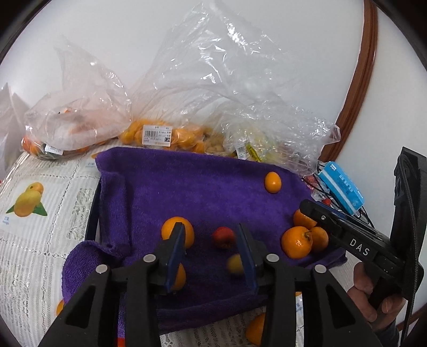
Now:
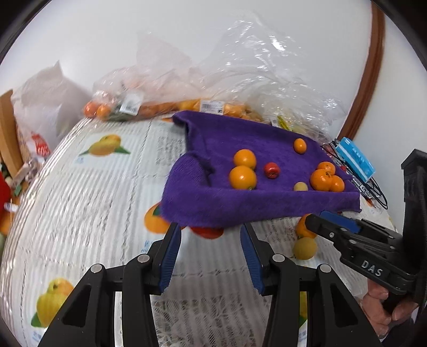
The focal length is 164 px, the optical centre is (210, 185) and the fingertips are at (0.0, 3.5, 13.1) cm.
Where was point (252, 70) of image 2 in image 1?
[197, 83]
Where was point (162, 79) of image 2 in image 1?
[89, 106]
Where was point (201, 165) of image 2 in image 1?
[102, 261]
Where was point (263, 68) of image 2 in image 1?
[210, 78]
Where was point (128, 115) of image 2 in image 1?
[54, 155]
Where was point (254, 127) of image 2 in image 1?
[209, 163]
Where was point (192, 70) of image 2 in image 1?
[122, 90]
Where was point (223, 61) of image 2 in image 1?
[160, 73]
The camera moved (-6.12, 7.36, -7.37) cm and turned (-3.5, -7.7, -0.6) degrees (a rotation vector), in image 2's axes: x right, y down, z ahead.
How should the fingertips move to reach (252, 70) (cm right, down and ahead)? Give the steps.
Same point in image 1: (197, 83)
Lens distortion: too large to triangulate
Depth ≈ 20.0 cm
Right of the camera ≈ 6.4 cm
Down from the camera ≈ -17.5 cm
Offset = (right, down, depth) - fingertips = (6.4, -17.5, 20.0) - (0.0, 3.5, 13.1) = (6.4, -21.0, 6.9) cm
Between the fingers? no
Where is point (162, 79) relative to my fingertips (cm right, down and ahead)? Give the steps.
Same point in image 1: (89, 106)
Lens distortion: too large to triangulate
Depth ≈ 23.7 cm
Right of the camera ≈ -8.5 cm
Down from the camera ≈ -18.6 cm
Offset = (right, down, depth) - fingertips = (-8.5, -18.6, 23.7) - (0.0, 3.5, 13.1) = (-8.5, -22.1, 10.6) cm
Between the fingers? no
